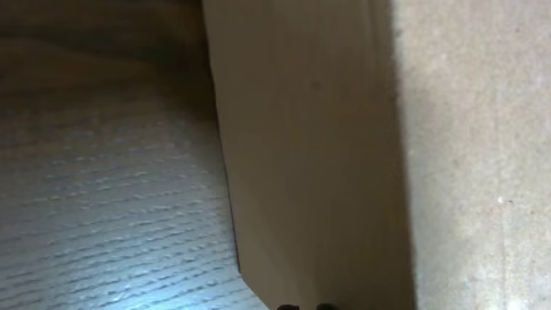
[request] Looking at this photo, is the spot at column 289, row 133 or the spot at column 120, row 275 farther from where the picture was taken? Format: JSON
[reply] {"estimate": "spot at column 120, row 275"}
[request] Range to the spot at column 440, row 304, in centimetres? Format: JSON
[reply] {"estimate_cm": 6.4}
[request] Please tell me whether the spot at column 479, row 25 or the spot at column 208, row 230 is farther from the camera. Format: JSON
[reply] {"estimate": "spot at column 208, row 230"}
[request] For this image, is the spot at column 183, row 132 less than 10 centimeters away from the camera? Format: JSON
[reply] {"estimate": false}
